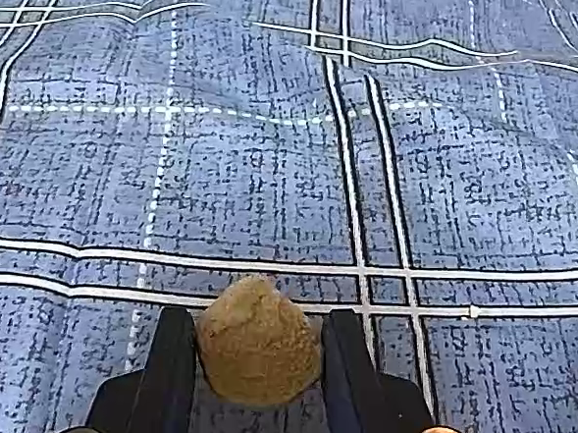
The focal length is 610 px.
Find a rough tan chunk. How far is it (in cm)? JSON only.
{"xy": [257, 343], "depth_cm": 11.0}
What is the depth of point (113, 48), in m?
0.264
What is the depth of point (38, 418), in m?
0.145
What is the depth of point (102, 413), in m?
0.085
